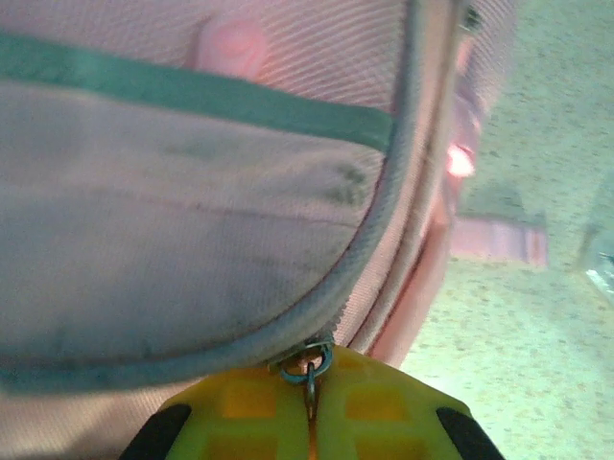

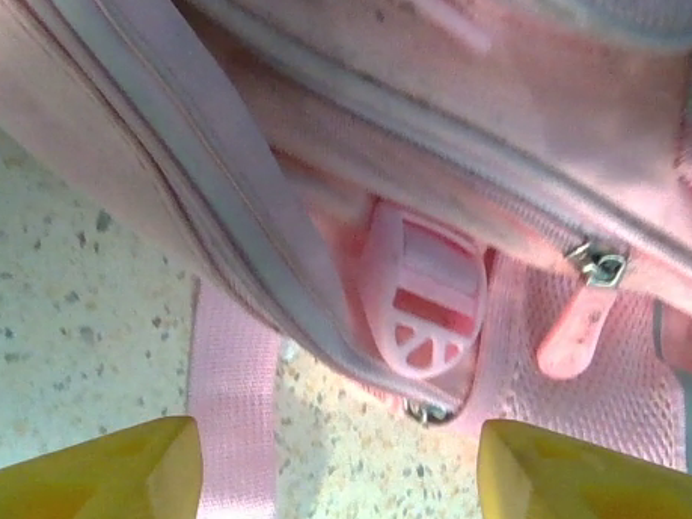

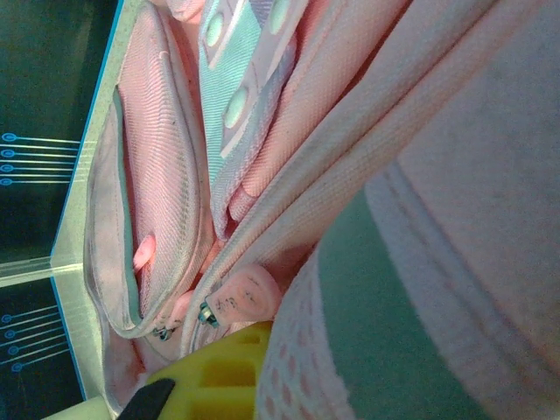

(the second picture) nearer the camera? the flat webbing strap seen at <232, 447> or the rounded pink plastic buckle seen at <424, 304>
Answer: rounded pink plastic buckle
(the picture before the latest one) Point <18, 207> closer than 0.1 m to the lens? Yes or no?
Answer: no
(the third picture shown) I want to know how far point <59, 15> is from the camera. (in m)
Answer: 0.412
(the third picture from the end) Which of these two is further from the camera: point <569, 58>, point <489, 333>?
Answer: point <569, 58>
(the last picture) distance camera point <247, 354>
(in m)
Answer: 0.071
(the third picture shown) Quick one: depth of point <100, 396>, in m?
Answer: 0.609
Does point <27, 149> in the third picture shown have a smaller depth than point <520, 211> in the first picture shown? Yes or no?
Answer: no
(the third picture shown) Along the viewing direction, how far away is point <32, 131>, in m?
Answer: 0.529
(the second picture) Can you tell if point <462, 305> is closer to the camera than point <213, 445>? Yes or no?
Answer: yes
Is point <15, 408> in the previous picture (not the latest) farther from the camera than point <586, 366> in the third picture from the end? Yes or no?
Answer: no
